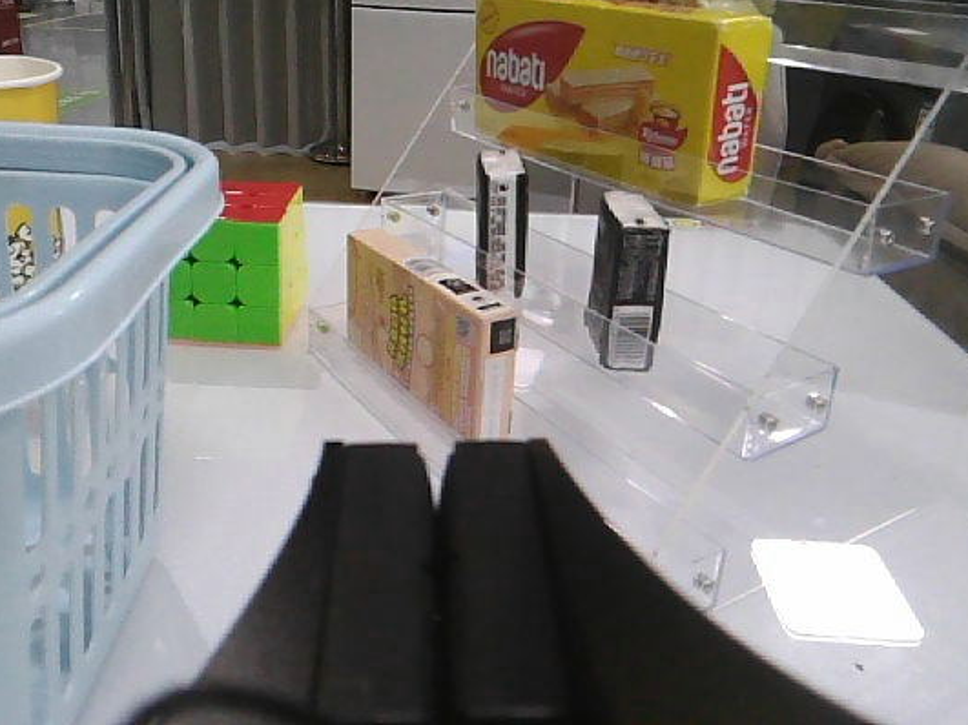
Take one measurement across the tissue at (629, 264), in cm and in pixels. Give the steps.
Physical size: about 8.4 cm
Endpoints: (616, 368), (639, 195)
Apparent size = sqrt((639 - 616)^2 + (368 - 195)^2) = 175 px
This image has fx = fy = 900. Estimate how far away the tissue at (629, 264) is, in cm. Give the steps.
Depth = focal length * physical size / apparent size = 900 * 8.4 / 175 = 43.2 cm
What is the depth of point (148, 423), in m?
0.35
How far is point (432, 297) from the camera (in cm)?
49.5
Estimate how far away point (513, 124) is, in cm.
55.6
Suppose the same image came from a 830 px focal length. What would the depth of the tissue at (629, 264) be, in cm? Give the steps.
Depth = focal length * physical size / apparent size = 830 * 8.4 / 175 = 39.8 cm
